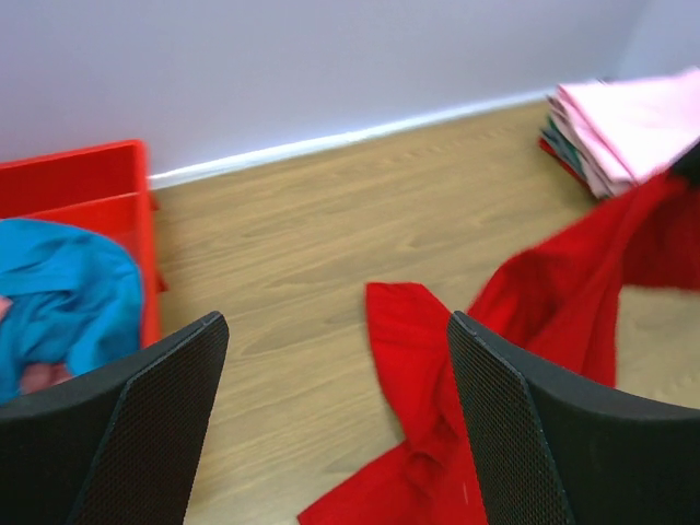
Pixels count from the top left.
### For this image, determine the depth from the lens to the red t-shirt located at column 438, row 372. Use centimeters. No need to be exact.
Maybe 44cm.

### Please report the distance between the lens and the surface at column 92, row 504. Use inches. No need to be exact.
Its depth is about 3in.

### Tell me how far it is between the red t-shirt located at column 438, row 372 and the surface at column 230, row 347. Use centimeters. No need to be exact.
Estimated: 22cm.

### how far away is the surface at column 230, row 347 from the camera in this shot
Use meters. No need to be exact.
The surface at column 230, row 347 sits about 0.46m away.

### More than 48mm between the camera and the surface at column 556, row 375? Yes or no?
Yes

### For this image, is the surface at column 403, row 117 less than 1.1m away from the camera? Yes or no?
Yes

